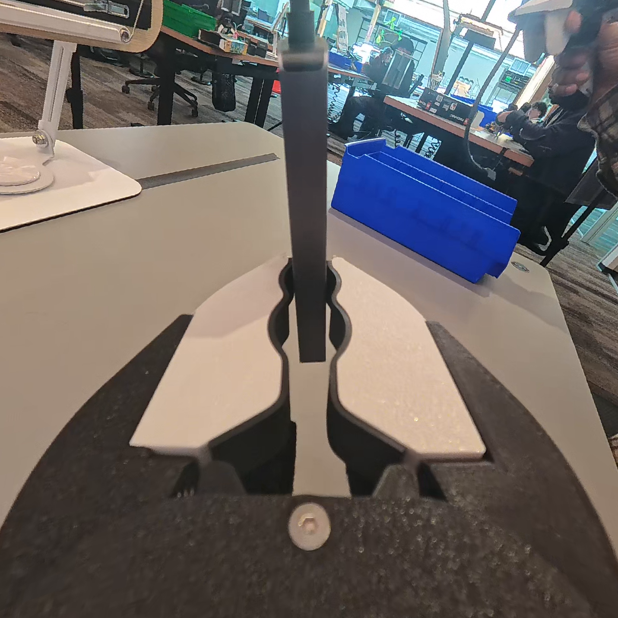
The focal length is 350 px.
Range to the spot at pixel (104,442) (metres)?
Answer:
The spot at pixel (104,442) sits about 0.065 metres away.
what depth is the spot at pixel (510,282) at
Answer in metres.
Answer:
Looks like 0.586 metres.
Which sits closer to the camera, the spot at pixel (377,440) or the spot at pixel (84,264), in this frame?
Answer:
the spot at pixel (377,440)
Given the spot at pixel (429,301) and the spot at pixel (191,367), return the one closer to the camera.
Answer:
That's the spot at pixel (191,367).
Estimate, in the real 3D scene, the distance from the spot at pixel (191,367) to the spot at pixel (429,301). Answer in metres.
Answer:
It's about 0.407 metres.
